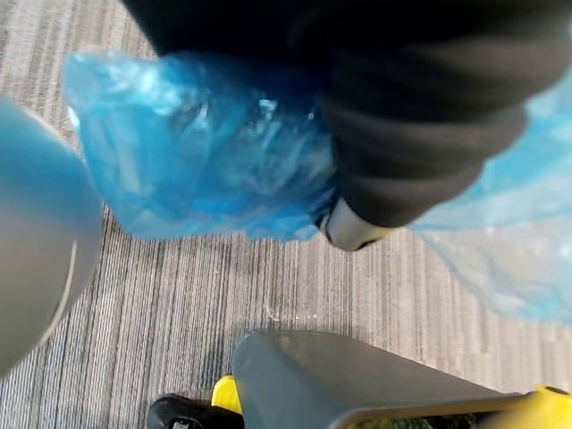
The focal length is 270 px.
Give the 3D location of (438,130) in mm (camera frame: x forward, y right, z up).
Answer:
(51, 27, 17)

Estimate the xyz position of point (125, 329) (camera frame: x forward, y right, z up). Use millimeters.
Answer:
(454, -284, -180)

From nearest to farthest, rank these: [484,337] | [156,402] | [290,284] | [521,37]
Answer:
[521,37] < [156,402] < [290,284] < [484,337]

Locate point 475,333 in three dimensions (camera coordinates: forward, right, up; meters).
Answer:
(0.752, 0.498, -0.308)

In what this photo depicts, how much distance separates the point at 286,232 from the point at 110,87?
76 millimetres

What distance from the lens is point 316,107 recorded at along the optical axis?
0.251 feet

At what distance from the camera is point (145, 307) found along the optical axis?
1.537ft

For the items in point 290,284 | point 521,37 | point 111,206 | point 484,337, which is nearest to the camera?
point 521,37

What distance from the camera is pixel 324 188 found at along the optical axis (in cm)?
9.5

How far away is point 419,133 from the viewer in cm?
5.2

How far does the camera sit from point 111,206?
10.1 centimetres

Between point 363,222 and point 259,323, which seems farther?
point 259,323

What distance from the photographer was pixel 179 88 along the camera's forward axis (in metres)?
0.074

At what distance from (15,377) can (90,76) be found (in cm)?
54.5

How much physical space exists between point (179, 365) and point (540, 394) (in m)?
0.500

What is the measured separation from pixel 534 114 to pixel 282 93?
10.7cm

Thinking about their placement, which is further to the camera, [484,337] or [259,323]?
[484,337]

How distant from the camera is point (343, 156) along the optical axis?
6.9 cm

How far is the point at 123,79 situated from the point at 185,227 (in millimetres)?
53

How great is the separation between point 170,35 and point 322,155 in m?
0.051

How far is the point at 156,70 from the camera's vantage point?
0.246 ft

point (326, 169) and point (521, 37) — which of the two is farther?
point (326, 169)

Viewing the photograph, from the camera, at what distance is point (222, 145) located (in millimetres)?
83
